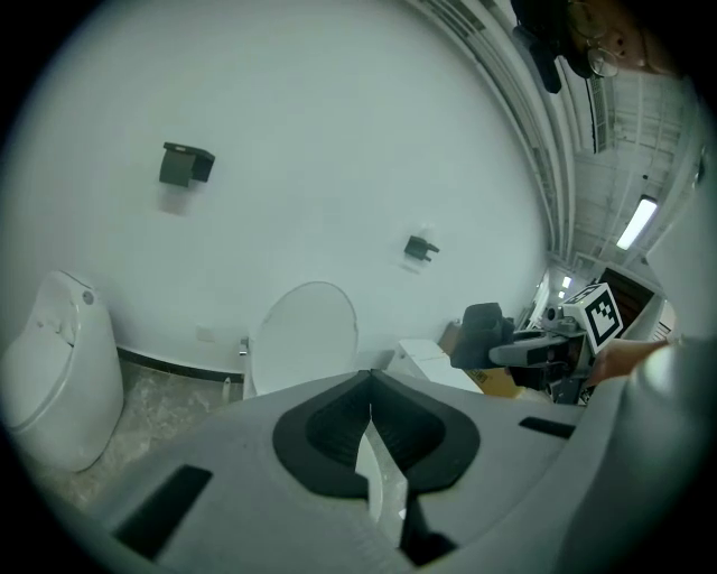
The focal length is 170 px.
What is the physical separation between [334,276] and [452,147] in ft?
3.426

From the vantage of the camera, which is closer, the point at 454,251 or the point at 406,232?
the point at 406,232

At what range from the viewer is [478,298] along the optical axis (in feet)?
5.220

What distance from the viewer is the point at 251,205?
54.6 cm

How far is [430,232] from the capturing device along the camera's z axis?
0.945m

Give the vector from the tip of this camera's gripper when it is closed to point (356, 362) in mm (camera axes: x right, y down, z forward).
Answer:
(-66, 485, 1039)

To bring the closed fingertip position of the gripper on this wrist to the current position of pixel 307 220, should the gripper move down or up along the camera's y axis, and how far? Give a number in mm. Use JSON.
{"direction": "up", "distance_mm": 335}

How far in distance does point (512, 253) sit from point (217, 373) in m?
2.899

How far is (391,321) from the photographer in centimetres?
112.2

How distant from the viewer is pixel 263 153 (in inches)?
18.98

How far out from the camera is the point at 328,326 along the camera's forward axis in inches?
21.46

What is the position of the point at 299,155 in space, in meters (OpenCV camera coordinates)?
(-0.255, -0.518, 0.541)

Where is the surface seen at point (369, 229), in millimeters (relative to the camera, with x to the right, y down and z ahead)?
(21, -284, 800)

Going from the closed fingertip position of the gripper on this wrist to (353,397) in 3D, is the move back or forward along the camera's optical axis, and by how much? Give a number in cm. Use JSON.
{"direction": "back", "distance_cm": 2.5}

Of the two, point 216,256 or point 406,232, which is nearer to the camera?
point 216,256

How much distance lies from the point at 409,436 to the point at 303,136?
844mm

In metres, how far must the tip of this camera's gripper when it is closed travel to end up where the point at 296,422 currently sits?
0.066

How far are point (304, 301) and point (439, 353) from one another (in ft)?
3.433

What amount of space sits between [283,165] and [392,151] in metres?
0.500

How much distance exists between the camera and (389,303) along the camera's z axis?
105.0 centimetres

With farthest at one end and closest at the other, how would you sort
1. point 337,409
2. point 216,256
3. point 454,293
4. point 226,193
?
point 454,293, point 216,256, point 226,193, point 337,409

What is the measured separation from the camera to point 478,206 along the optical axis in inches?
42.42

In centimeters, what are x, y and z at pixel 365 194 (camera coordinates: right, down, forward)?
(0.4, -42.7, 72.1)

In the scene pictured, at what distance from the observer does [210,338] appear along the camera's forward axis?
64.3 centimetres

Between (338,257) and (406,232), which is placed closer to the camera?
(338,257)

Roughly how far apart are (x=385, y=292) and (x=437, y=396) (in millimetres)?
935

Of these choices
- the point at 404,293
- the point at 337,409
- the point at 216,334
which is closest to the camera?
the point at 337,409
